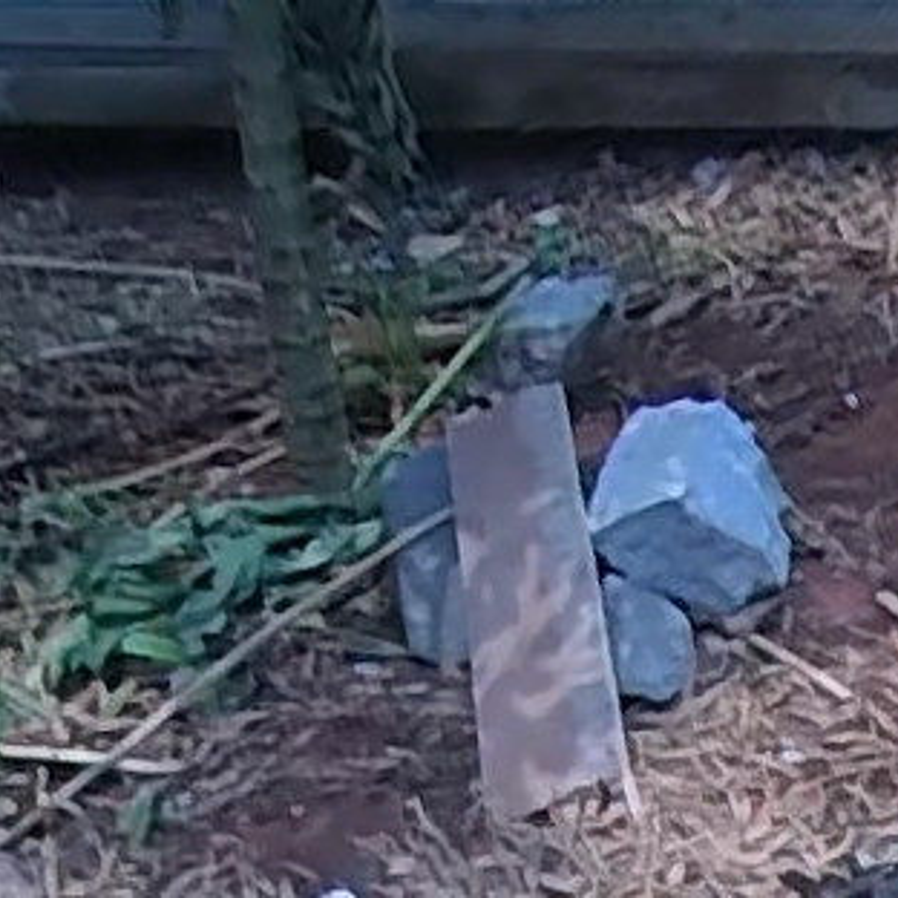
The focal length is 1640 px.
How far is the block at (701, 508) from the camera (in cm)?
95.6
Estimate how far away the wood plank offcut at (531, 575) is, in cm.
91.5
